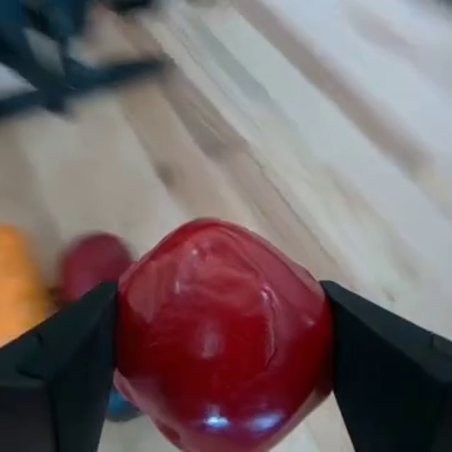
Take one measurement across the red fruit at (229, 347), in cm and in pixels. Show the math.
True size ≈ 4.9 cm
Opposite edges: (142, 260), (301, 419)
Size in pixels = √((301 - 142)² + (419 - 260)²) = 225 px
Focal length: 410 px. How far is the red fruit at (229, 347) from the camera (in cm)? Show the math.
Distance from the camera = focal length × true size / size in pixels = 410 × 4.9 / 225 = 8.9 cm
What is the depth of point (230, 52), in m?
0.411
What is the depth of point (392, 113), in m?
0.360
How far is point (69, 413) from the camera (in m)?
0.068
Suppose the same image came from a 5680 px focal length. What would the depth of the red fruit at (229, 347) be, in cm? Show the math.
Distance from the camera = focal length × true size / size in pixels = 5680 × 4.9 / 225 = 123.7 cm
